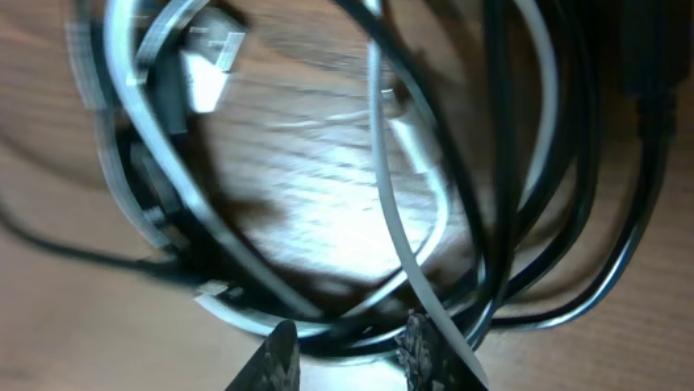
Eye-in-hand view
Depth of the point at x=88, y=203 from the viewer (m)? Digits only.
0.162

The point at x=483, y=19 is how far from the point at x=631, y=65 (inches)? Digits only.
1.3

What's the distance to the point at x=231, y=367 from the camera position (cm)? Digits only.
17.9

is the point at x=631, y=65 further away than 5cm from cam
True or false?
True

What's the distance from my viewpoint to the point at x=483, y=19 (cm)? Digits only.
10.0

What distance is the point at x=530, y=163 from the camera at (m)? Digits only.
0.110

